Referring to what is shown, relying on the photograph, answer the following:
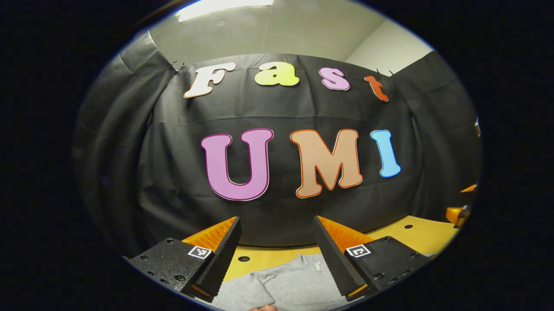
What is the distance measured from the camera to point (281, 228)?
1.718 feet

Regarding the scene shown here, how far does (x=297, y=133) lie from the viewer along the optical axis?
0.558m

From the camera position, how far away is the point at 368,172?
53.7 cm

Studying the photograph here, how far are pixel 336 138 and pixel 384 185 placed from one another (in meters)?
0.364

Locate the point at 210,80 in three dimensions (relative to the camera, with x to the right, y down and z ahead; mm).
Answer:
(-380, -495, 615)

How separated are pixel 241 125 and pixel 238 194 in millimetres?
331

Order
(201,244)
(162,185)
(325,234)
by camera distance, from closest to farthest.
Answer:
(201,244)
(325,234)
(162,185)

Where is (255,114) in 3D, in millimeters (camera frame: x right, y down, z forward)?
(-94, -210, 583)

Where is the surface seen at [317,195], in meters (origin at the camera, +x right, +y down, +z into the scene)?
(0.173, 0.187, 0.538)

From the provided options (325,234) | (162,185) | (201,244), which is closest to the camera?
(201,244)

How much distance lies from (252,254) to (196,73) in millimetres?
1172

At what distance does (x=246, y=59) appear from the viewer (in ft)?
2.144

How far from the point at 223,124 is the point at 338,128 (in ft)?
1.707

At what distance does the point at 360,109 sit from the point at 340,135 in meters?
0.249

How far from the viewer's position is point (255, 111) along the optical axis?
23.10 inches

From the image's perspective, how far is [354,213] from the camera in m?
0.518

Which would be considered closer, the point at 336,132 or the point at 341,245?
the point at 341,245

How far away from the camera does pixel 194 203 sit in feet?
1.661

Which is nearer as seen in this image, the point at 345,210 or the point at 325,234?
the point at 325,234

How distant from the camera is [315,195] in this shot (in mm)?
537

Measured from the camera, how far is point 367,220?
0.493 m

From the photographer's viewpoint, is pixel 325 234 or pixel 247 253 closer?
pixel 325 234

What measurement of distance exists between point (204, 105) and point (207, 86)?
15.3cm
